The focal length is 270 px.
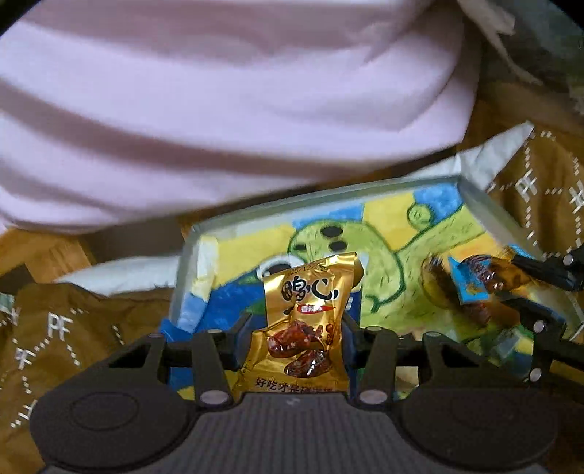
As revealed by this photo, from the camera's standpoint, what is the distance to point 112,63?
0.192 meters

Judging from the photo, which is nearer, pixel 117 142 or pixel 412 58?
pixel 117 142

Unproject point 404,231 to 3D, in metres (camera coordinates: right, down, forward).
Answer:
(0.123, -0.024, 0.284)

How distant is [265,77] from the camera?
10.63 inches

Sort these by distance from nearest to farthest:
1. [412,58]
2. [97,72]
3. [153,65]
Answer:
[97,72], [153,65], [412,58]

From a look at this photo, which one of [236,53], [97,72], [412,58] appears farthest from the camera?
[412,58]

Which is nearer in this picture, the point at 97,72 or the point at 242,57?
the point at 97,72

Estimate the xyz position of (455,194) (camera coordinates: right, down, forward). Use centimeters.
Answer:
(21.0, -7.6, 30.2)

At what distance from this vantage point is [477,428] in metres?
0.040

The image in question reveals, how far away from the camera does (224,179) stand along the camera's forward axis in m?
0.280

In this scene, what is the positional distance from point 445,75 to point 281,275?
0.411 metres

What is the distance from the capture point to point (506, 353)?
0.523 feet

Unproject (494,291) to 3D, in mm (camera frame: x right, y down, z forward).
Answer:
(124, 24, 133)

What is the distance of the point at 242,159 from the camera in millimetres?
266

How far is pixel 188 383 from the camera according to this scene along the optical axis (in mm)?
185

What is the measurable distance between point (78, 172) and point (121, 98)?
93 mm

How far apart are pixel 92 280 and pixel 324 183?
1.020 ft

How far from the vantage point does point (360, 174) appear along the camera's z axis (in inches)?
12.64

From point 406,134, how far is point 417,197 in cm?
9.2

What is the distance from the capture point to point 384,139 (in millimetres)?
312

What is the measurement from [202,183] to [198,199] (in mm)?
18

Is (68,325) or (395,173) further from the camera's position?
(395,173)

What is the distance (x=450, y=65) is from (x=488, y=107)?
11.8 cm
